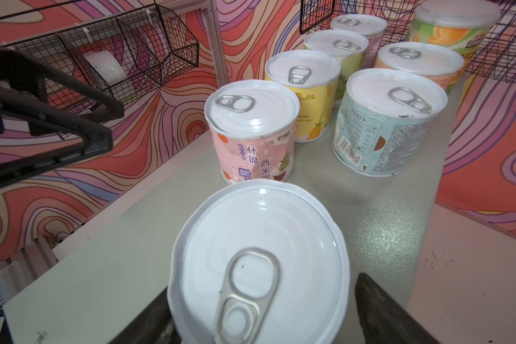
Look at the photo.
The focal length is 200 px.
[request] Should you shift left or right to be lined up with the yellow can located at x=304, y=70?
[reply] right
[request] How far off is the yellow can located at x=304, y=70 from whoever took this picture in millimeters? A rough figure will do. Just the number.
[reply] 197
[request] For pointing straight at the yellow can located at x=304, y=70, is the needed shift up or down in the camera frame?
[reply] up
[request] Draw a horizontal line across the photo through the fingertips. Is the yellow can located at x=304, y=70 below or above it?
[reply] above
